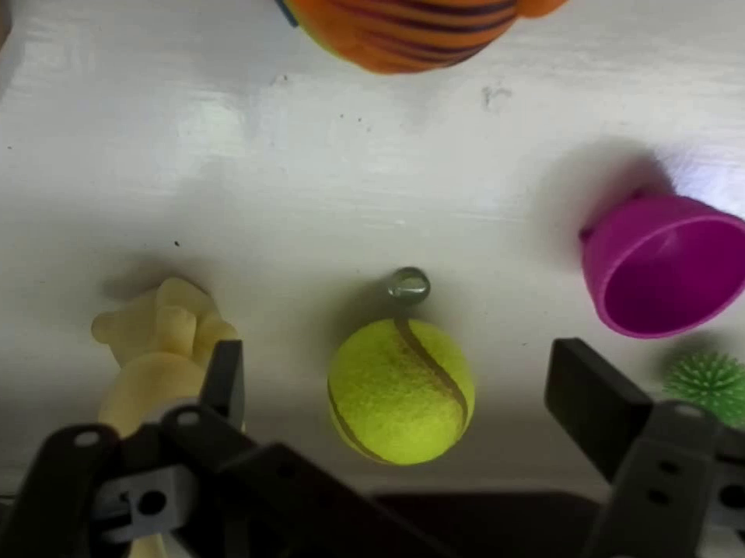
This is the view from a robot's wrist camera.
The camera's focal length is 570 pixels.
Which way could the green spiky ball located at column 708, row 381 slide in the image and risk hitting the yellow-green tennis ball located at column 400, row 387, right or left?
left

If the green spiky ball located at column 708, row 381 were shoved sideways into the yellow-green tennis ball located at column 400, row 387, which side of the green spiky ball located at column 708, row 381 would take the hit, right or left, as the camera sees it?
left

If the camera rolled a half turn around its lens axis, which side of the image would the purple bowl located at column 670, row 251 be on, right or left?
left

